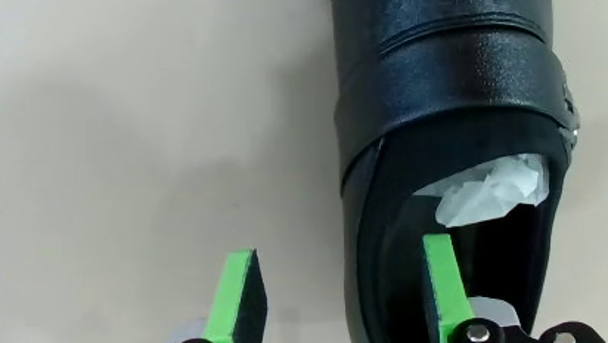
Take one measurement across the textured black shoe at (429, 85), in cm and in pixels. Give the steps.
Real span ≈ 6.7 cm
Endpoints: (339, 92), (563, 75)
Span in the image = √((563 − 339)² + (92 − 75)²) = 225 px
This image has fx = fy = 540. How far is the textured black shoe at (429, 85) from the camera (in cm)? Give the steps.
Distance = focal length × real span ÷ span in the image = 540 × 6.7 ÷ 225 = 16.1 cm
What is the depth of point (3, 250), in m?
0.233
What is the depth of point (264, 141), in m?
0.227
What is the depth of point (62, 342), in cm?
25.0
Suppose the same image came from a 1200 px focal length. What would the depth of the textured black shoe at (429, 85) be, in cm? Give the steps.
Distance = focal length × real span ÷ span in the image = 1200 × 6.7 ÷ 225 = 35.7 cm
